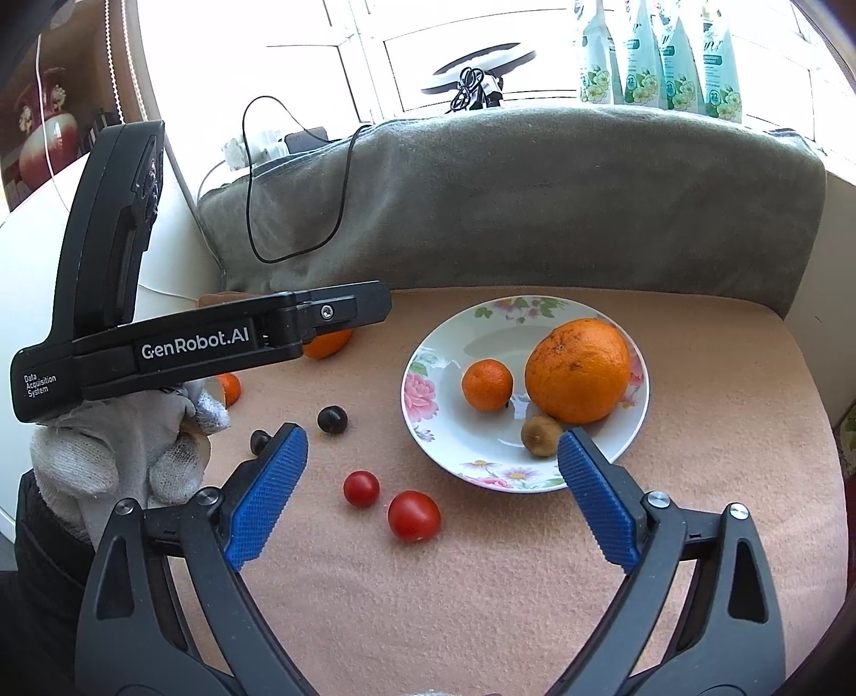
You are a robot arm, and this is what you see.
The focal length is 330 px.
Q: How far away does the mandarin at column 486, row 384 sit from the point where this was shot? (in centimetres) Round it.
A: About 22 centimetres.
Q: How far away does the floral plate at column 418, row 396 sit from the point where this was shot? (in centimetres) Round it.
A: About 24 centimetres.
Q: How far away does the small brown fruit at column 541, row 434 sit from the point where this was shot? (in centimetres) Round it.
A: About 19 centimetres.
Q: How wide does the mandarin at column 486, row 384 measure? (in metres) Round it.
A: roughly 0.04 metres
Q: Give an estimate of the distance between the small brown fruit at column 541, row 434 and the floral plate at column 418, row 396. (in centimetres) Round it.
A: I'd say 9 centimetres.
